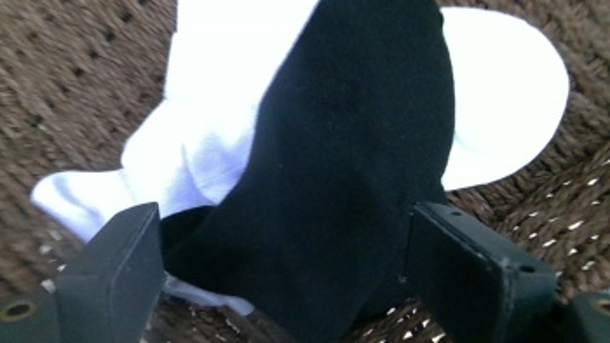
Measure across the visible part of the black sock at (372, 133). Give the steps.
Real size ≈ 12.3 cm
Endpoints: (260, 309), (440, 29)
Size in pixels = √((440 - 260)² + (309 - 29)²) = 333 px
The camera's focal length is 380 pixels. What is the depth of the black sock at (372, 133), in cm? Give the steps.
Distance = focal length · real size / size in pixels = 380 · 12.3 / 333 = 14.0 cm
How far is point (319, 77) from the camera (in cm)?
12.8
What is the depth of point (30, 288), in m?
0.12
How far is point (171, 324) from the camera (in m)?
0.17
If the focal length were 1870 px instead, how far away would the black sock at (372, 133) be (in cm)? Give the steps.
Distance = focal length · real size / size in pixels = 1870 · 12.3 / 333 = 69.1 cm
